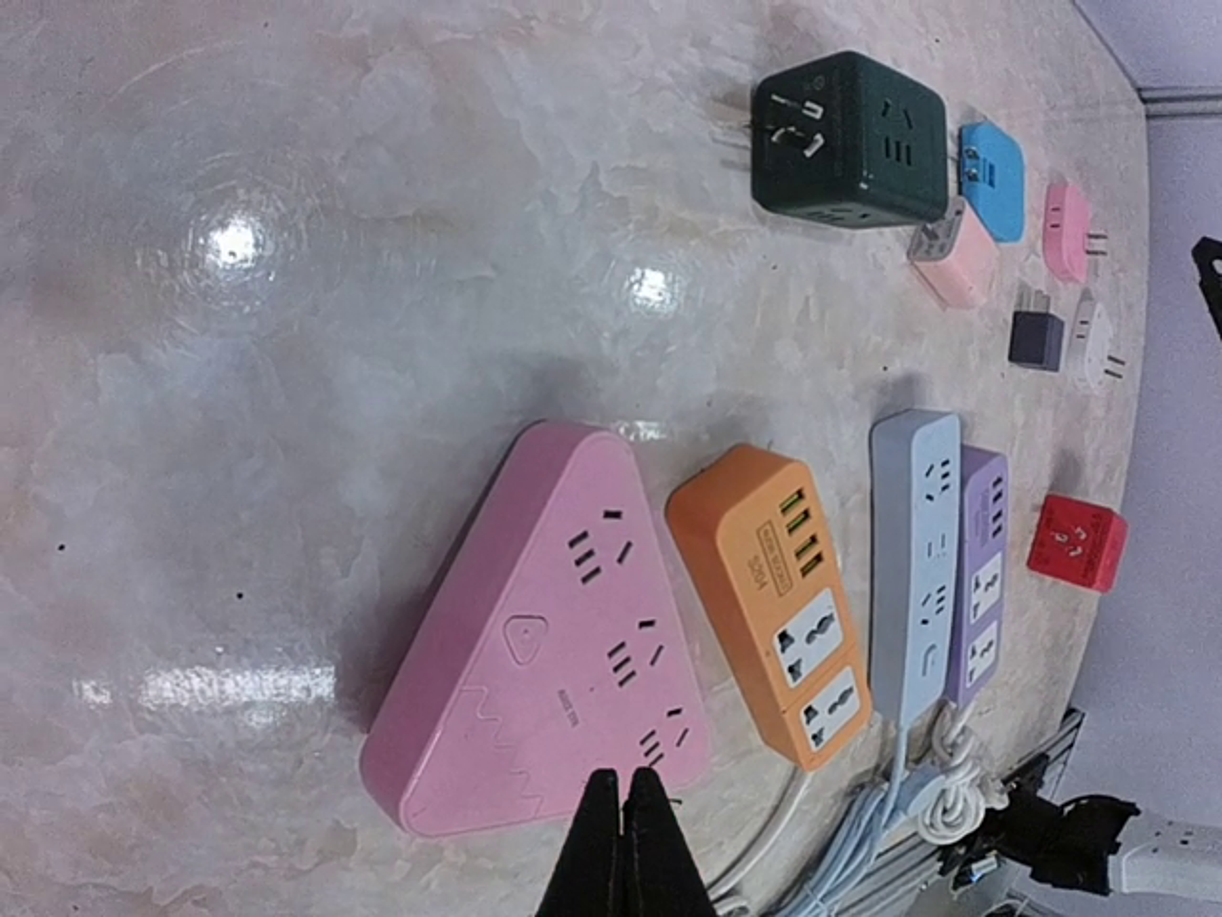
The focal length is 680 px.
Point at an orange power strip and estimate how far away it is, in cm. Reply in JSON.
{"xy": [749, 524], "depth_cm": 23.3}
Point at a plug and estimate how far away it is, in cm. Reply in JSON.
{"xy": [951, 253], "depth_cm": 28.1}
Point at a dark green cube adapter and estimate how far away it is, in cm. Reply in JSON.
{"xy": [846, 132], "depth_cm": 20.1}
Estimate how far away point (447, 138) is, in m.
0.186
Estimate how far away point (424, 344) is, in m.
0.196
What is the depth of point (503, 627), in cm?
18.1
